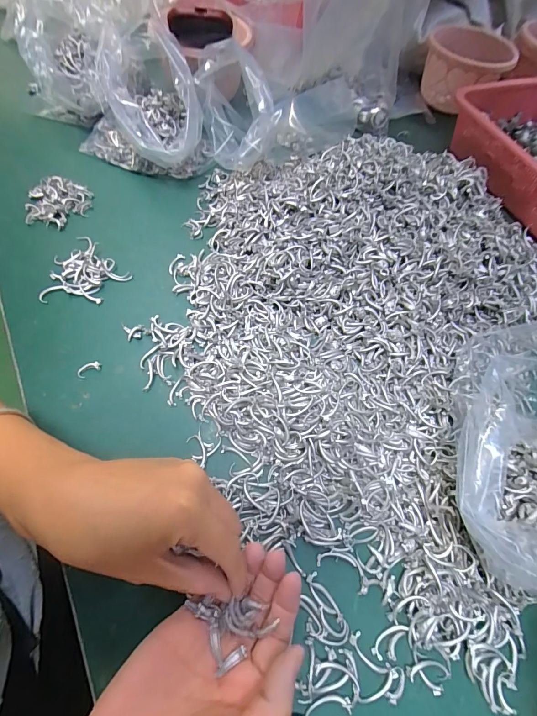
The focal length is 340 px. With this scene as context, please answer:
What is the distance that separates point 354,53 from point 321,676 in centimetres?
75.4

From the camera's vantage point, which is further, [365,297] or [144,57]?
[144,57]

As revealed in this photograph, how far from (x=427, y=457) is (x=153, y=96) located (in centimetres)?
54.9

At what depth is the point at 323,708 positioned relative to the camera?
0.22m

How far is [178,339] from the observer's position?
1.134 ft

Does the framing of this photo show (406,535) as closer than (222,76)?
Yes

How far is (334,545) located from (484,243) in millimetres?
350

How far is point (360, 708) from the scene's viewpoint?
22.5cm

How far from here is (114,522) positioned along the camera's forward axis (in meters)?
0.17

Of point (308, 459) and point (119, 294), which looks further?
point (119, 294)

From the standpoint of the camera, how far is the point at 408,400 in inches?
13.21

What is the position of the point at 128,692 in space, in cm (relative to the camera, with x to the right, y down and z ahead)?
(-6.7, 16.1, 16.6)

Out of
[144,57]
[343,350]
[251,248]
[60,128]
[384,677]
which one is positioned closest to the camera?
[384,677]

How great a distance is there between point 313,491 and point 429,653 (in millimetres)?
131

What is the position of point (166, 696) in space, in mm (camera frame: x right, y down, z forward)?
(-50, 167, 169)

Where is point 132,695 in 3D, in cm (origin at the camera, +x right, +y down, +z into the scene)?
(-6.5, 16.2, 16.5)

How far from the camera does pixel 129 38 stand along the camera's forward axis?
0.43 metres

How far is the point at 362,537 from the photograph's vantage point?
0.28 metres

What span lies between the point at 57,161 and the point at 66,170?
2.0 centimetres

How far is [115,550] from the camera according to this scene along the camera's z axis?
0.543ft

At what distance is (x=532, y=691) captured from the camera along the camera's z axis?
0.24 m

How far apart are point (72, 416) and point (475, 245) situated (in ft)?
1.46

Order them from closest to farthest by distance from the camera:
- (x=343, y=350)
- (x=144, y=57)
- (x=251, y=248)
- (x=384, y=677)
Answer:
(x=384, y=677), (x=343, y=350), (x=251, y=248), (x=144, y=57)
